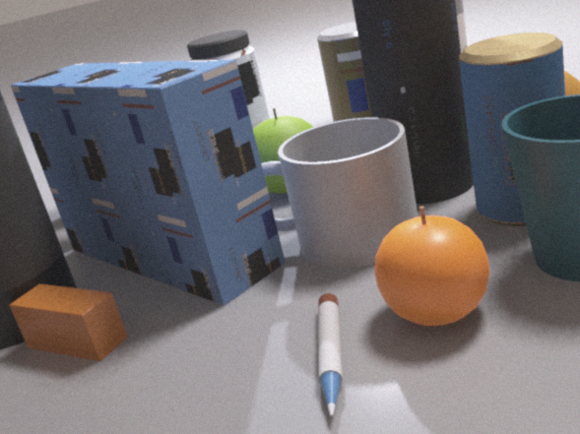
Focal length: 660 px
**Question:** Estimate how far from the lens the block at pixel (70, 321) is. Roughly is fine.
**Answer:** 409 mm

**Question:** Estimate how far from the lens the box at pixel (157, 170) is. Roughly is fine.
**Answer:** 425 mm

**Question:** Estimate how far from the lens the surface at (459, 137) is. Roughly is fine.
**Answer:** 503 mm

**Question:** Estimate how far from the lens the surface at (41, 183) is. Roughly is fine.
**Answer:** 796 mm

**Question:** Estimate how far from the lens the marker at pixel (329, 349) is. Roughly is fine.
**Answer:** 353 mm

**Question:** Estimate how far from the lens the surface at (398, 31) is. Roughly is fine.
**Answer:** 463 mm

**Question:** Compute the depth of the mug at pixel (346, 189) in camera coordinates. Roughly is fine.
**Answer:** 427 mm

**Question:** Which has the larger depth value, the surface at (32, 121) or the surface at (150, 387)?
**Answer:** The surface at (32, 121)

